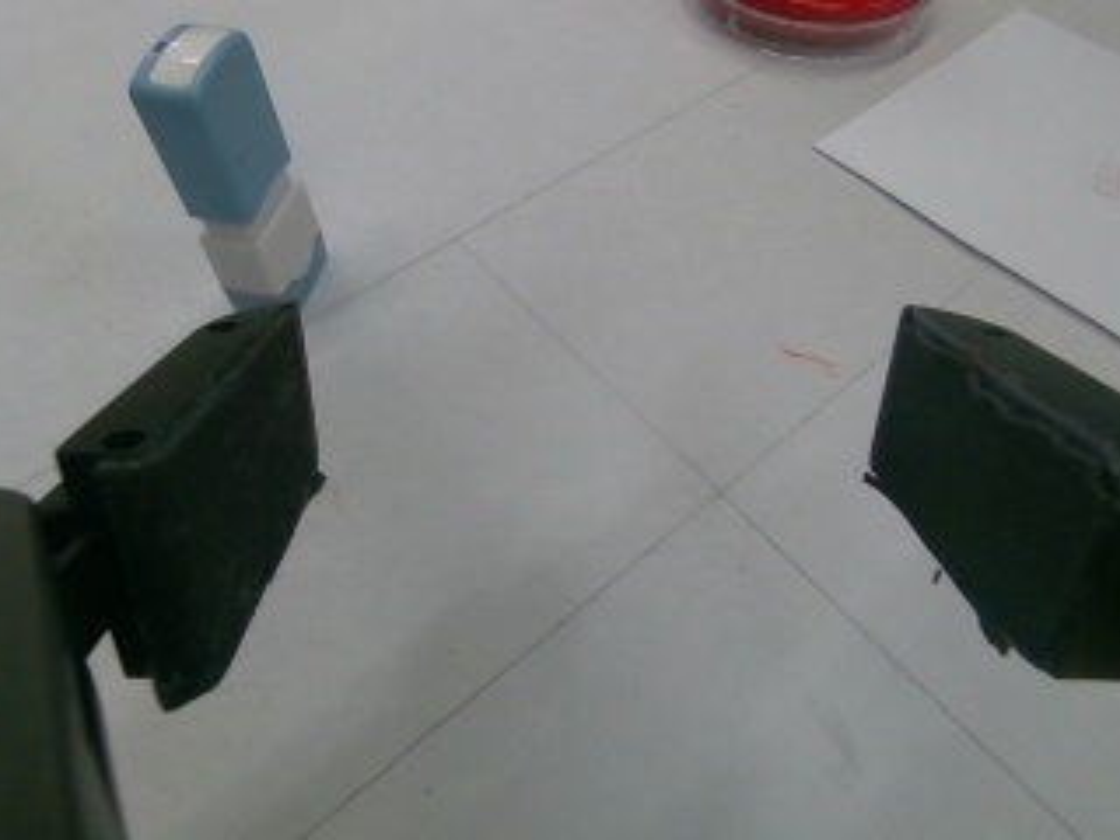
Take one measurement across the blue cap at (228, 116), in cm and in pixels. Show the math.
Real size ≈ 2.4 cm
Opposite edges: (157, 152), (267, 97)
Size in the image = √((267 − 157)² + (152 − 97)²) = 123 px
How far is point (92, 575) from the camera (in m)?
0.07
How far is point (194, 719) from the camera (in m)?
0.13
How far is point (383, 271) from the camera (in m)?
0.18
